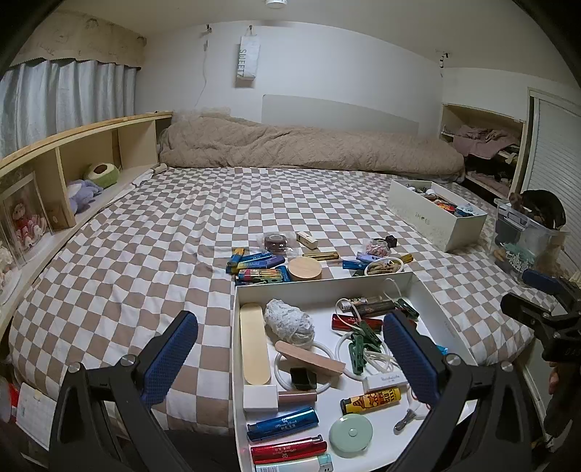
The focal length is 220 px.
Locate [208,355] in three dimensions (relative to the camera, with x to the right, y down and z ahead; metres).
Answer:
(-0.107, 0.142, 0.260)

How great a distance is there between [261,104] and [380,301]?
1.331 metres

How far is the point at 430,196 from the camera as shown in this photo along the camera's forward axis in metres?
0.650

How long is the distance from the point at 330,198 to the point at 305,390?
2.232 feet

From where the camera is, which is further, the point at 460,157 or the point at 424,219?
the point at 460,157

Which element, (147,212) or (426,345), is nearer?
(426,345)

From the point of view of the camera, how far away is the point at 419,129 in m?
1.326

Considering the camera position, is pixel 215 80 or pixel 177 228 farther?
pixel 215 80

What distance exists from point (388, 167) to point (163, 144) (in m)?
1.248

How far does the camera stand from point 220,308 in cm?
34.0

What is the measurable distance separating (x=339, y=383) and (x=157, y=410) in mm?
233

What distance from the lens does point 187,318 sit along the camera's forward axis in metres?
0.098

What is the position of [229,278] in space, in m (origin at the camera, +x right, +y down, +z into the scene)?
(-0.111, 0.056, 0.410)

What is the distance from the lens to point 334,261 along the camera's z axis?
47.6 centimetres

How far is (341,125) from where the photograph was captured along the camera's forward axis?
1295 millimetres

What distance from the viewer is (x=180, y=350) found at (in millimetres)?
87

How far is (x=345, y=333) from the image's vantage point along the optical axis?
12.21 inches
